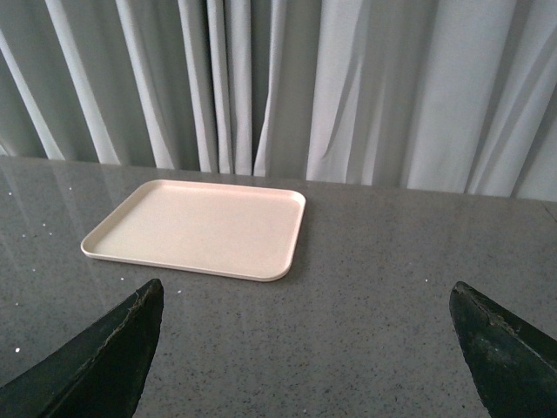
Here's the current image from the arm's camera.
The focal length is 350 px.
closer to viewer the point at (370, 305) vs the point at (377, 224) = The point at (370, 305).
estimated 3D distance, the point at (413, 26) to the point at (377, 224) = 305 mm.
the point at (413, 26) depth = 516 mm.
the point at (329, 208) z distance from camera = 602 mm.
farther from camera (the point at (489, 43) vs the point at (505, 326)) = The point at (489, 43).
